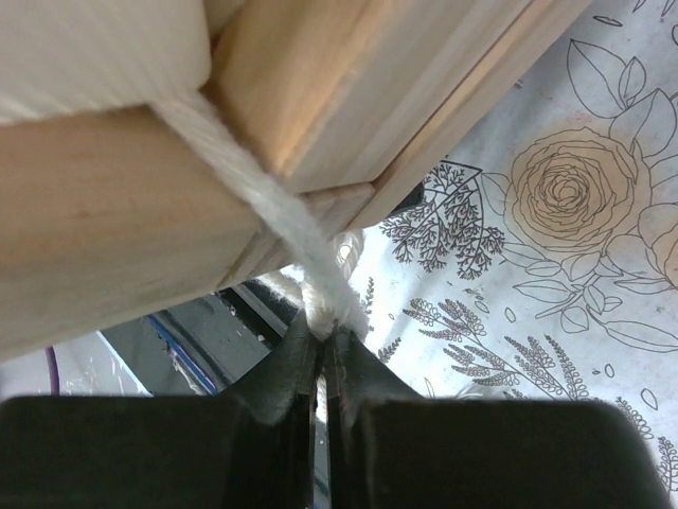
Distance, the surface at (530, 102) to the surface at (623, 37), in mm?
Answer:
They're about 28 mm apart.
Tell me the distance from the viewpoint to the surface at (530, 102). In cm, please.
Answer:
It's roughly 14.6 cm from the lens.
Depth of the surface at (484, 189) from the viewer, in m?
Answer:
Roughly 0.160 m from the viewpoint.
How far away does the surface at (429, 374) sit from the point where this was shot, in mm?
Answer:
About 190 mm.
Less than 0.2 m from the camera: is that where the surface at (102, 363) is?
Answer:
Nope
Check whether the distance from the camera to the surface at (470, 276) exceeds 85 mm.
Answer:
Yep
